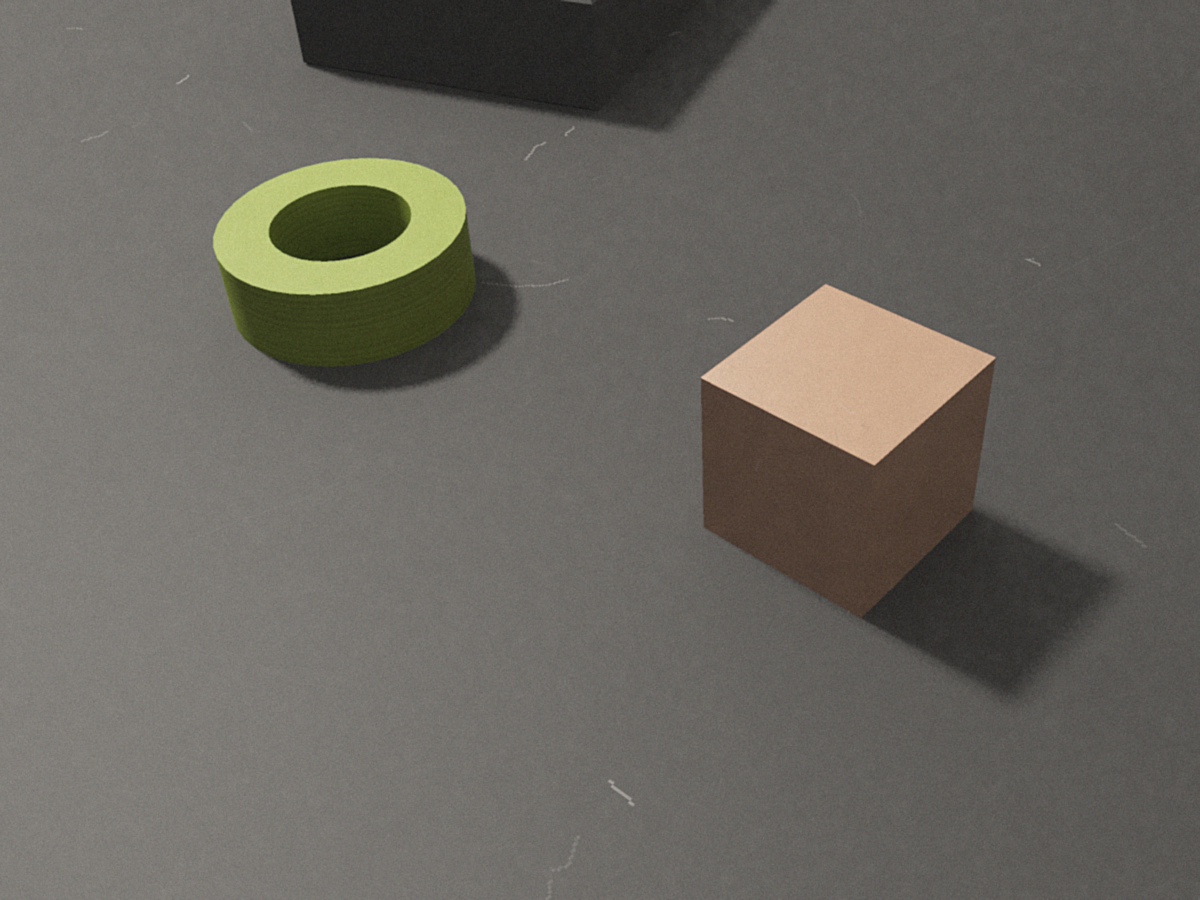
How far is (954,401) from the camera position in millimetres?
236

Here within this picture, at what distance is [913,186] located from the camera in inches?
13.83

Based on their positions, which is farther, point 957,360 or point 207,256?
point 207,256

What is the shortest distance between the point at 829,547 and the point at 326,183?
15.7 centimetres

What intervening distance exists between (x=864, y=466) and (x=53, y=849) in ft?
0.46

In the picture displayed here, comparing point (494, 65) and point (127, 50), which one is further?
point (127, 50)

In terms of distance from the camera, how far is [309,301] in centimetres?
29.9

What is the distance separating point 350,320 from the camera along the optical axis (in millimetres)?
303

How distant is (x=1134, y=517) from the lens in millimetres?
261

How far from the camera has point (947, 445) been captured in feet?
0.79

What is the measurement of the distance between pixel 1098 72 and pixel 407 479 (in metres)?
0.23

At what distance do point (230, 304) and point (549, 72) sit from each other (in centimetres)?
12.1

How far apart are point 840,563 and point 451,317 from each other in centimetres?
11.7

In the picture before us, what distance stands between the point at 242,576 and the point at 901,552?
0.391ft

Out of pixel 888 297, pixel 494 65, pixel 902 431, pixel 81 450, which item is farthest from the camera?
pixel 494 65

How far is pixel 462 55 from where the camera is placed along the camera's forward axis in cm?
39.7

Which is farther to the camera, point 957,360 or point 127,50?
point 127,50

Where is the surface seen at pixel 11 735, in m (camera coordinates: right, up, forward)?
(-0.098, -0.048, 0.238)

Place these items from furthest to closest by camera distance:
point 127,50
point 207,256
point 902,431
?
point 127,50 > point 207,256 > point 902,431

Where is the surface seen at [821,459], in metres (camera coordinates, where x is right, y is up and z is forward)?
(0.036, -0.002, 0.231)

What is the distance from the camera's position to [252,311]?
1.010 feet

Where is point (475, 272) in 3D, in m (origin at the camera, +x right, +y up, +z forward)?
(-0.029, 0.042, 0.334)

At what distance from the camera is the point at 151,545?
27.1 cm
